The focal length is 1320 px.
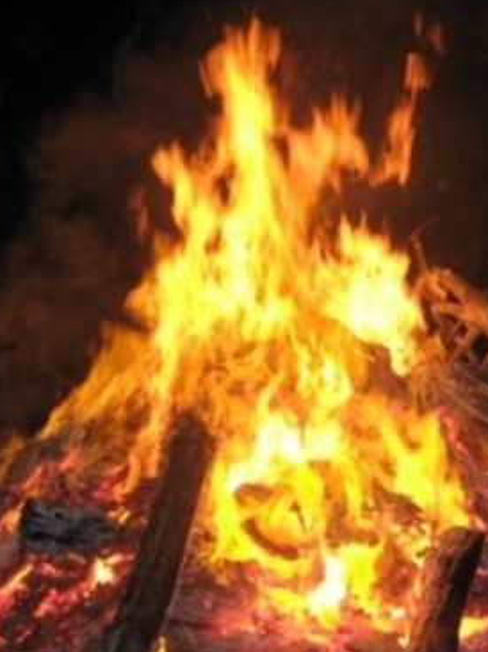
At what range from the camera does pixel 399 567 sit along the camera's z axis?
238 inches

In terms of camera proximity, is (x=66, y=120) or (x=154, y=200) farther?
(x=66, y=120)

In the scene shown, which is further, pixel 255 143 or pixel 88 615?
pixel 255 143

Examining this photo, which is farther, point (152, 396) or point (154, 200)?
point (154, 200)

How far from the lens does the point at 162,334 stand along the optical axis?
7.40m

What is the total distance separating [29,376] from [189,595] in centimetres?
554

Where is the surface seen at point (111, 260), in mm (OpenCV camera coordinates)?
(-1324, -649, 13149)

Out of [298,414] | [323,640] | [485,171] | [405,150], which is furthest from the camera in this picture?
[485,171]

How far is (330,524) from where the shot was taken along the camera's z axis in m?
6.23

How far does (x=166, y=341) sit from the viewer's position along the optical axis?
24.1 ft

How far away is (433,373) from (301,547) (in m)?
1.61

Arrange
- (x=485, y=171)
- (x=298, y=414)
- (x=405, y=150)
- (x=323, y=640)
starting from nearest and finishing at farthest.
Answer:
(x=323, y=640), (x=298, y=414), (x=405, y=150), (x=485, y=171)

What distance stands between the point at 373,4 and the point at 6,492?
9.00 meters

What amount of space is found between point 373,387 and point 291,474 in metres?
0.81

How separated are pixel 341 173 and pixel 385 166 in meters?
0.95

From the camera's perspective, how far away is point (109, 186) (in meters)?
12.5

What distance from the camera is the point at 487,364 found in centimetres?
760

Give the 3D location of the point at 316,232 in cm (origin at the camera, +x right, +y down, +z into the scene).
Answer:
(42, -54, 769)

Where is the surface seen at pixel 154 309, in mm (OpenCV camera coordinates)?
(-513, -97, 7527)

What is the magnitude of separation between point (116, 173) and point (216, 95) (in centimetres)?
431

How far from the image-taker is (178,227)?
7.85 m

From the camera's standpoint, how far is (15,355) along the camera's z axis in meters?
11.8

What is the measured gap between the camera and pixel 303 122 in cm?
812
